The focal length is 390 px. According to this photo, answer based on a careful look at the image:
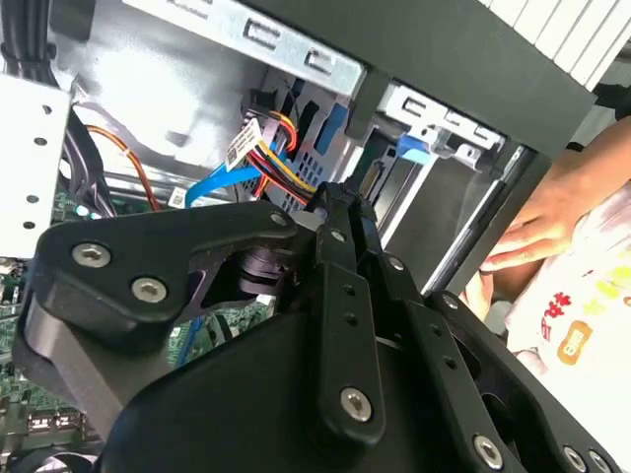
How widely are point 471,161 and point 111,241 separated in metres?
0.18

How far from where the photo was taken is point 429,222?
25.1 centimetres

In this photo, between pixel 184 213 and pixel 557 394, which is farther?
pixel 557 394

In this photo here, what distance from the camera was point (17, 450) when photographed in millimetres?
324

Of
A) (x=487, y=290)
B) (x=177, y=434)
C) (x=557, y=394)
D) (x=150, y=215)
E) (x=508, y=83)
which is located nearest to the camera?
(x=177, y=434)

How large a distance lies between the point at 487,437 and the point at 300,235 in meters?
0.07

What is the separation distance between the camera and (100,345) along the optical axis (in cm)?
6.6

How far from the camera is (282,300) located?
111 millimetres

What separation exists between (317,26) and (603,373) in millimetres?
719

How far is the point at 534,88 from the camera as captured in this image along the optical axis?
173 mm

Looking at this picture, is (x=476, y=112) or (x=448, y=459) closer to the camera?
(x=448, y=459)

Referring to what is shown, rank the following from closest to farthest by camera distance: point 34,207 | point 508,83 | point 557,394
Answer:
point 34,207, point 508,83, point 557,394

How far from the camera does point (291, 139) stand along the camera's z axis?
0.741ft

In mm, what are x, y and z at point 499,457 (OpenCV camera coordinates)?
(31, 37, 64)

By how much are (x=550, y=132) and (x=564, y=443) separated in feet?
0.53

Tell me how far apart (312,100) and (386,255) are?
13.3 cm

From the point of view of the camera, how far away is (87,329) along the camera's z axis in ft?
0.21

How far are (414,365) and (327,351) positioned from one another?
0.03m

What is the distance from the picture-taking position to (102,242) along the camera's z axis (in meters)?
0.07

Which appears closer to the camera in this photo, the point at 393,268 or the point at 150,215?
the point at 150,215

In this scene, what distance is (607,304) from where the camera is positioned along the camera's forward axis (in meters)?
0.60

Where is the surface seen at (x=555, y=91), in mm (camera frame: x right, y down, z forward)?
(112, -67, 180)

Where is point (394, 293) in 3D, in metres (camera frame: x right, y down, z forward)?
(0.023, 0.016, 0.110)
